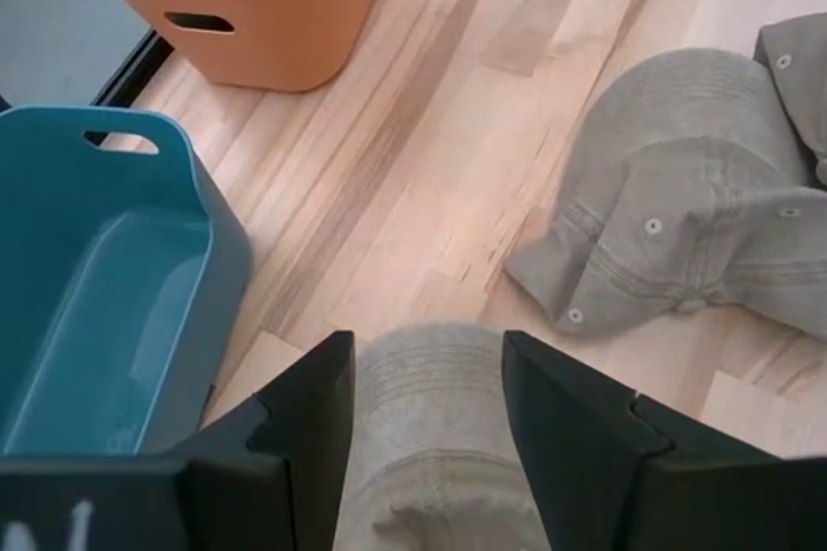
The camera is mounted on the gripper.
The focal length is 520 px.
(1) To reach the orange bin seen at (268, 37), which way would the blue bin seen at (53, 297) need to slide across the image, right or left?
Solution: Right
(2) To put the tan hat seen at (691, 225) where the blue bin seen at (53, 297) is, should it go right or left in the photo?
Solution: Left
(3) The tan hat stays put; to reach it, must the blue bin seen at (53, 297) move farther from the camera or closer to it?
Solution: Closer
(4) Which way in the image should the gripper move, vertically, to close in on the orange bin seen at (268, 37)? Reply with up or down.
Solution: Up
